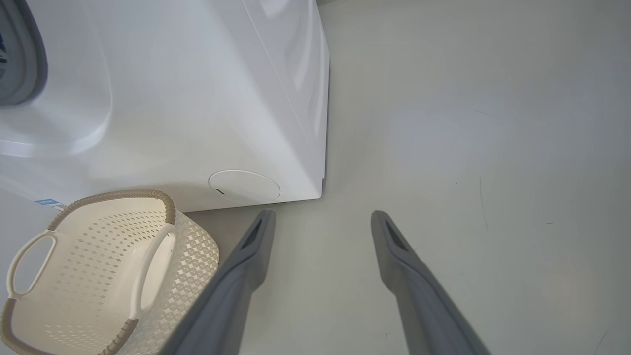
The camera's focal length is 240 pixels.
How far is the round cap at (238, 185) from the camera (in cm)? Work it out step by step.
Physical span ≈ 10.5 cm
Endpoints: (208, 180), (279, 192)
Apparent span = √((279 - 208)² + (192 - 180)²) = 72 px
Depth = focal length × physical span / apparent span = 240 × 10.5 / 72 = 35.0 cm
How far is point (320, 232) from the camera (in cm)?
38.0
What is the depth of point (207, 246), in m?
0.38
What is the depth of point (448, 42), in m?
0.54
